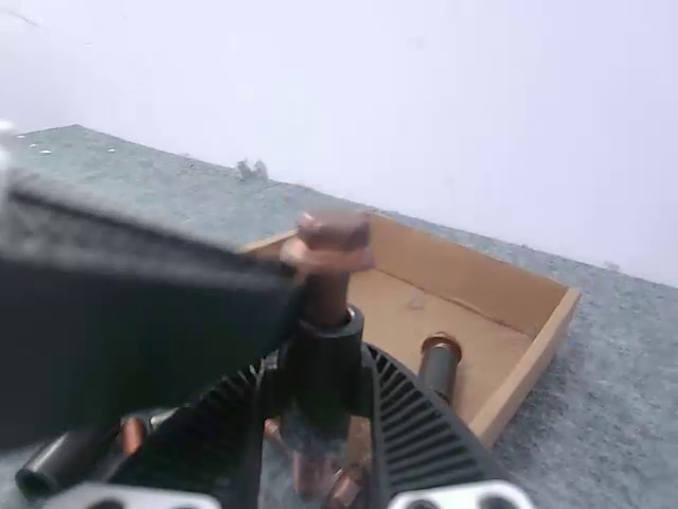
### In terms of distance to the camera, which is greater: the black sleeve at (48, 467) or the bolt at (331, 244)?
black sleeve

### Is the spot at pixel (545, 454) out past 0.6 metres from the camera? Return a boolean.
False

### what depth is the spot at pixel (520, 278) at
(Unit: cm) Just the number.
29.3

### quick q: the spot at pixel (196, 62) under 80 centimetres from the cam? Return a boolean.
True

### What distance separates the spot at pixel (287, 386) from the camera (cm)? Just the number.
11.6

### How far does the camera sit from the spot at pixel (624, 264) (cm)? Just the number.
41.6

